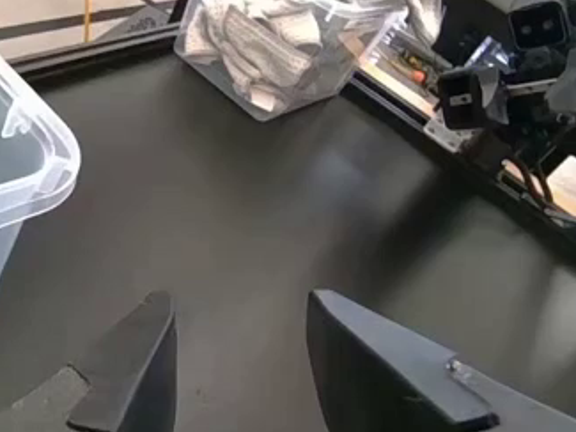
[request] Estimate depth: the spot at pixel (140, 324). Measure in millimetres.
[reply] 85 mm
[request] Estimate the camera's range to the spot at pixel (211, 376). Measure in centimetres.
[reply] 35.8 cm
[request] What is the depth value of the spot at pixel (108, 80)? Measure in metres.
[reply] 0.543 m
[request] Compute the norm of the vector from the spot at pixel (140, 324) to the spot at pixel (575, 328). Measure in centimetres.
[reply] 64.0 cm
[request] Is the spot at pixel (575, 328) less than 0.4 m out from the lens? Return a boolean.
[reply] false
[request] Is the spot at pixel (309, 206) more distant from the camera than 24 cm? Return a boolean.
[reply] true
